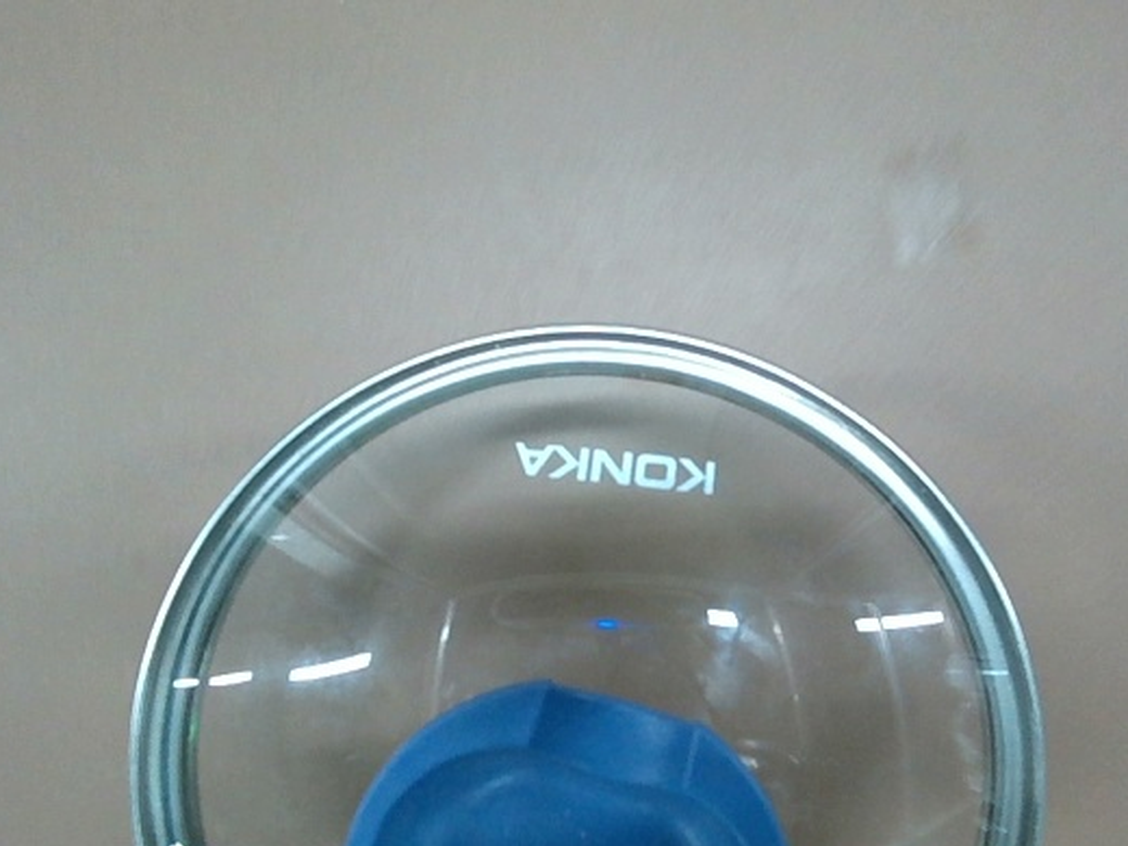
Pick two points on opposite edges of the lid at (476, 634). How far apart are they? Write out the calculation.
Actual size ≈ 16.7 cm
Edge pixels: (154, 629), (1022, 643)
Size in the image = √((1022 − 154)² + (643 − 629)²) = 868 px
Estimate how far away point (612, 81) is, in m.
0.217
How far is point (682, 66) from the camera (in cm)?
21.7
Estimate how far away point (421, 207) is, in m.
0.220
